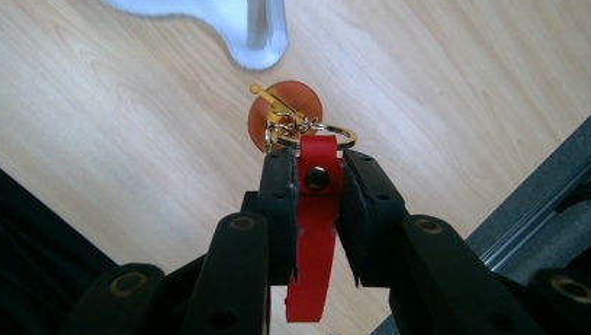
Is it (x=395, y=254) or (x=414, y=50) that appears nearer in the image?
(x=395, y=254)

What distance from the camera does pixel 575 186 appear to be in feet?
3.805

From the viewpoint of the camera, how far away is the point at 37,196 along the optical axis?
0.321m

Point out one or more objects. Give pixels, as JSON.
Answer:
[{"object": "round orange charm", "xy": [301, 94]}, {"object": "key ring", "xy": [315, 231]}]

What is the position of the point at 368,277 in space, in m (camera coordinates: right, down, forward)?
(0.018, 0.028, 0.081)

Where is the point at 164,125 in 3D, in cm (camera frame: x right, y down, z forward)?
(-13.6, -4.4, 32.5)

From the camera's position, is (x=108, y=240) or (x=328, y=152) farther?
(x=108, y=240)

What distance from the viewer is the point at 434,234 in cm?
6.9

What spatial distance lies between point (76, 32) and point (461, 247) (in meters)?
0.372

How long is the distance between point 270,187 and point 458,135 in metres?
0.354

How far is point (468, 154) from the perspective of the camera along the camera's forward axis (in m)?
0.379

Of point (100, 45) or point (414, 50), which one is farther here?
point (414, 50)

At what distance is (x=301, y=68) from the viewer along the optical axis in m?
0.334

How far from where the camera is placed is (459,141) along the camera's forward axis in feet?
1.228

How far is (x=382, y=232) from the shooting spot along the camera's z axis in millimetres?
77

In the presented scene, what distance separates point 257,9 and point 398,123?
195 millimetres

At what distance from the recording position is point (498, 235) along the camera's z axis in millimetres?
1172

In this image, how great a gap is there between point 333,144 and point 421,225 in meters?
0.035
